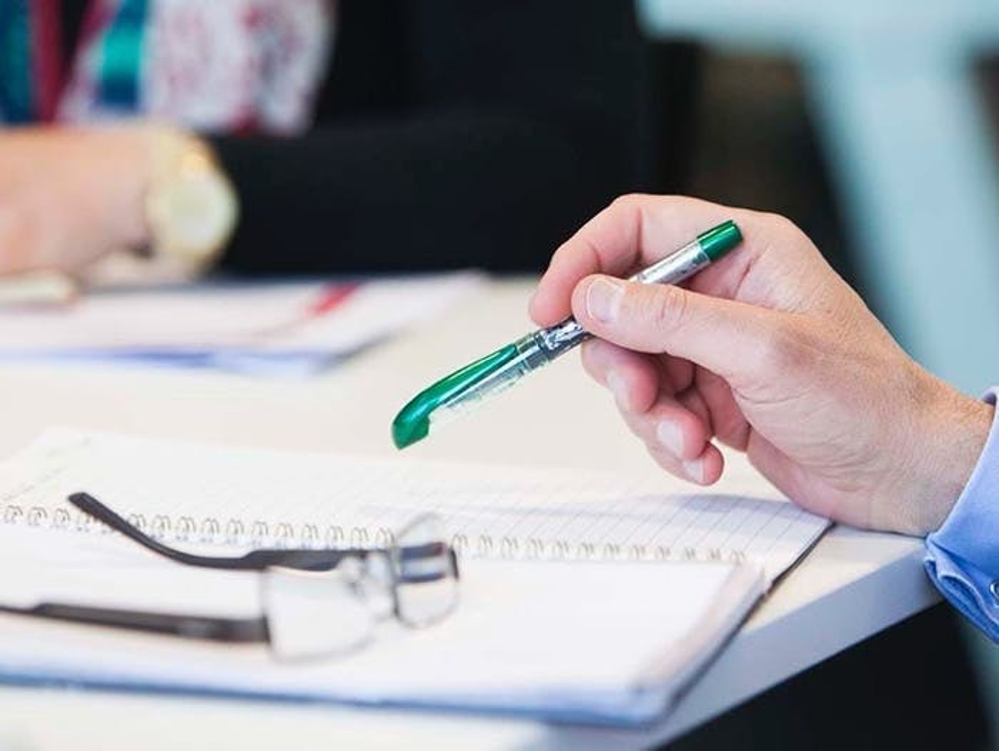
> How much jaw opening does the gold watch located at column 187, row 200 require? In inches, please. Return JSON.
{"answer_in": 1.7}
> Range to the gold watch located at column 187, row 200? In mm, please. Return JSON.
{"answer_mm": 1373}
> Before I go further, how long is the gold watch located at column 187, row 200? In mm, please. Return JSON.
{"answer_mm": 70}
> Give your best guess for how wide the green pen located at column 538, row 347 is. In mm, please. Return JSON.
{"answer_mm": 12}
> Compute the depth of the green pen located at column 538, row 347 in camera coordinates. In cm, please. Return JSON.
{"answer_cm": 99.0}
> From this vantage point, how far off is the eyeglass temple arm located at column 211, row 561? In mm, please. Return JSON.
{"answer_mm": 906}
